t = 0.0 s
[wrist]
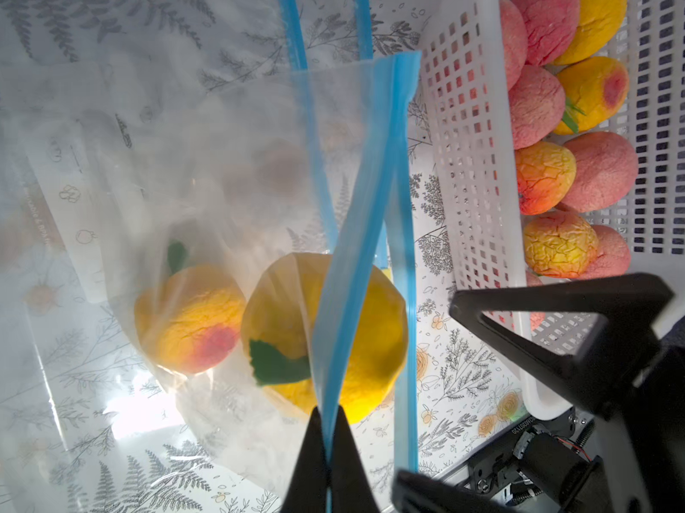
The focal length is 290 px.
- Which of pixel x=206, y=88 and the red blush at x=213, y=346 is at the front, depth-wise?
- the red blush at x=213, y=346
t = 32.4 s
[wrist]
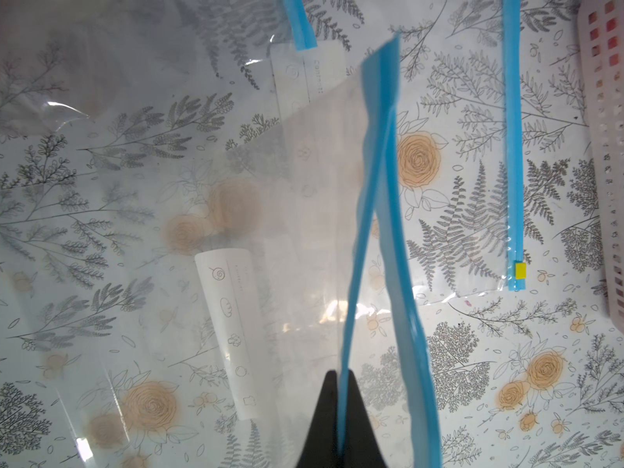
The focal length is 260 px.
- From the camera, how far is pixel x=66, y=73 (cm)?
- 18.9 centimeters
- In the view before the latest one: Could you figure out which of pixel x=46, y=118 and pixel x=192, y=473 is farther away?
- pixel x=192, y=473
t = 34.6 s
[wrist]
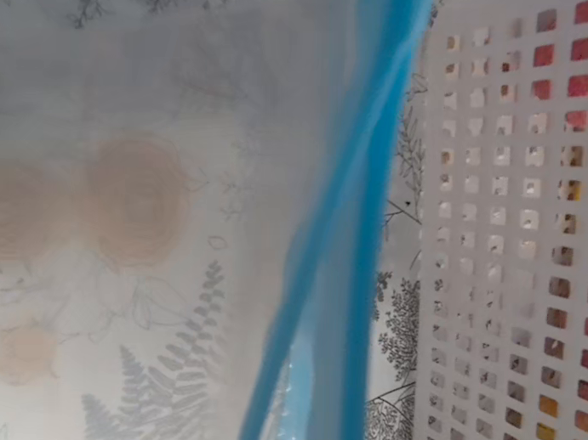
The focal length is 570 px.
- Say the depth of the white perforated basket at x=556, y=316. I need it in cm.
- 22.6 centimeters
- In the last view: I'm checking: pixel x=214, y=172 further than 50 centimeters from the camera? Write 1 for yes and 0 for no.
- 0
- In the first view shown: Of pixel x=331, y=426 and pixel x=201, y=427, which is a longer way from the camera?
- pixel x=201, y=427
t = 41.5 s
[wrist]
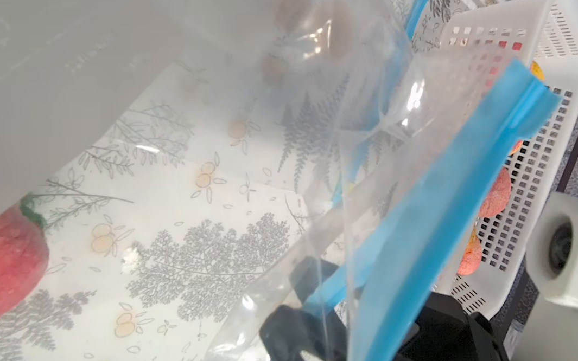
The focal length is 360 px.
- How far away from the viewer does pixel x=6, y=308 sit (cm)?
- 20.0 centimeters
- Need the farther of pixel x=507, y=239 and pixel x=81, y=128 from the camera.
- pixel x=507, y=239
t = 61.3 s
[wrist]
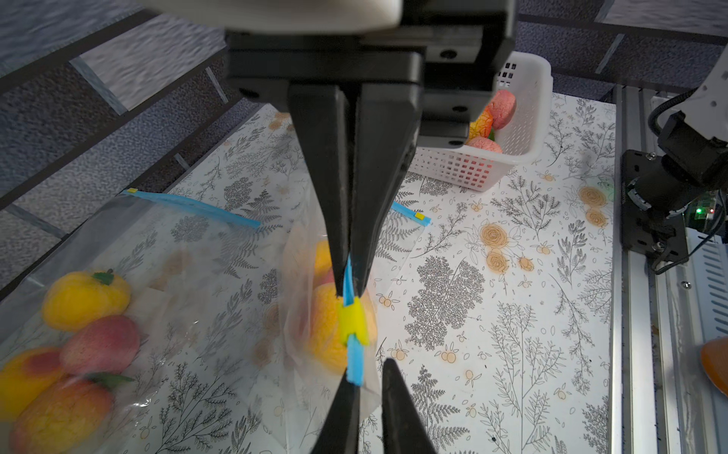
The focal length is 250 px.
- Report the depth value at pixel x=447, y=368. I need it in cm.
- 29.5 centimeters
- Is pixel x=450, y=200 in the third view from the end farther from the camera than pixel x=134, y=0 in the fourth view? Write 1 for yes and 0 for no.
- 1
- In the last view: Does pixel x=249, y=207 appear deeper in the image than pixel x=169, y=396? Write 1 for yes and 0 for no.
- 1
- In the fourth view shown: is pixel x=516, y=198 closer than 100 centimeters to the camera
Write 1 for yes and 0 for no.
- 1
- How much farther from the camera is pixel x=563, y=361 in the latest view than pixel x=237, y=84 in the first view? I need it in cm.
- 8.6 centimeters
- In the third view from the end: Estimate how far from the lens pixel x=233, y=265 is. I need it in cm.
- 21.2 centimeters
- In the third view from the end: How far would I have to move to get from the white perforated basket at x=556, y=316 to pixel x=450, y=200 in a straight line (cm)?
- 6.4 centimeters
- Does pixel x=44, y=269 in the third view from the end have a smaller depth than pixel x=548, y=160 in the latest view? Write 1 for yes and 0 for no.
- 1
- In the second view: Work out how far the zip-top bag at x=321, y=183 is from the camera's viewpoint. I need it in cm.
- 20.5 centimeters
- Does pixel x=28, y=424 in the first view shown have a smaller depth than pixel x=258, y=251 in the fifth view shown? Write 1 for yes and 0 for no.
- 1
